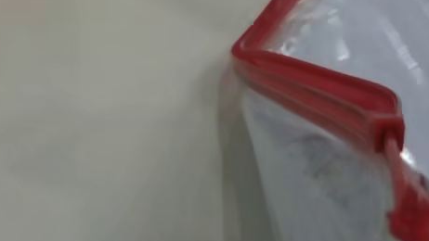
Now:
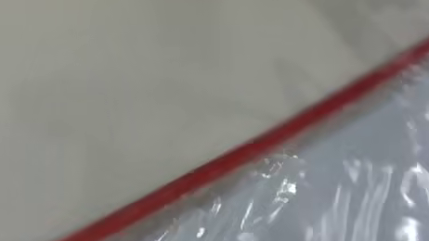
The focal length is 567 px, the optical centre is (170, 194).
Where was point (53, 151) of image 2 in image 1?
out of view
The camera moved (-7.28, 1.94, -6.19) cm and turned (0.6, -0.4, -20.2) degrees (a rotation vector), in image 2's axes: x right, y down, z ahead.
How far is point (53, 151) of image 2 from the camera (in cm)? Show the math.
Match in image 1: out of view, so can't triangulate
Depth ≈ 28.2 cm
